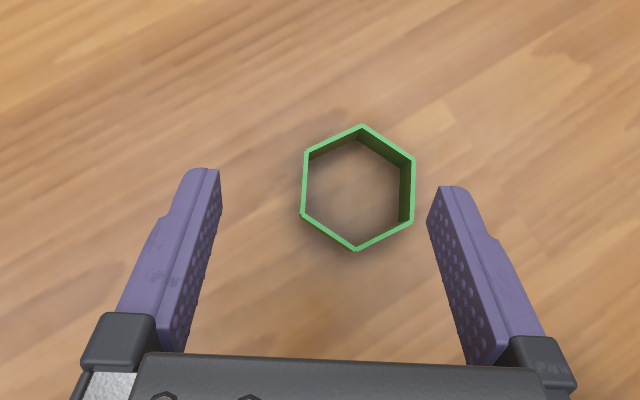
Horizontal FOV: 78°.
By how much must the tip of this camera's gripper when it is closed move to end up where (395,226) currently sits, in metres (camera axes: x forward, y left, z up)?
(0.055, -0.033, -0.014)

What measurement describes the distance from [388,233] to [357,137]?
53 millimetres

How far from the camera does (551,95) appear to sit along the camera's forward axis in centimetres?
21.6

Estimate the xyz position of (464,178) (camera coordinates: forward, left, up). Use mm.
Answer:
(207, -75, 11)

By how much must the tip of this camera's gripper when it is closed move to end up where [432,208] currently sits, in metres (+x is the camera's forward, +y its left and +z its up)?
(0.001, -0.035, -0.004)

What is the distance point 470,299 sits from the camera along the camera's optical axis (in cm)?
9.9

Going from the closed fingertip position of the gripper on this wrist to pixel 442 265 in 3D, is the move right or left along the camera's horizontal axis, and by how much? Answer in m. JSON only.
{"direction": "right", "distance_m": 0.034}

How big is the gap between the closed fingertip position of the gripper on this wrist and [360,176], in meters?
0.08

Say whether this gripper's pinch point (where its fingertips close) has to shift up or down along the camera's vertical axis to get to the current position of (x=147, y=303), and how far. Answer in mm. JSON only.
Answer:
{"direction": "down", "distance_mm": 23}

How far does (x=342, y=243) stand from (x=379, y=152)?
0.175 feet

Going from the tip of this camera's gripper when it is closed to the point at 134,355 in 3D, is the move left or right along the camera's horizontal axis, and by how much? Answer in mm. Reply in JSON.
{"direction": "left", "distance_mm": 37}

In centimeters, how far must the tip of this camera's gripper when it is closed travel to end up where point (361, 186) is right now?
7.5

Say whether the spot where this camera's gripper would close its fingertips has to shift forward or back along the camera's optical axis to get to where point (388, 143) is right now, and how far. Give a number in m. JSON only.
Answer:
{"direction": "forward", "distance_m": 0.055}

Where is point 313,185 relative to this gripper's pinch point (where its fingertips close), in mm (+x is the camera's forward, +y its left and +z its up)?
(70, 6, 6)

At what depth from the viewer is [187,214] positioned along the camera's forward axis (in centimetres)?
10.5

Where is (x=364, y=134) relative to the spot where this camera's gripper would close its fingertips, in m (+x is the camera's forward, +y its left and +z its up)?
(0.061, -0.019, 0.030)

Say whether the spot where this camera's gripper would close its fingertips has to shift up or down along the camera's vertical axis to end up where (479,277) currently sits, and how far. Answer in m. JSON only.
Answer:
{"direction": "down", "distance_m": 0.021}

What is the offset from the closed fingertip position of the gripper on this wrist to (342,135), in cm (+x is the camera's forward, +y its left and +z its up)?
(5.4, -0.8, 2.9)

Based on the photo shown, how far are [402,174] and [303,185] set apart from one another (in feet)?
0.17

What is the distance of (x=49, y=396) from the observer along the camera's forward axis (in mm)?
181
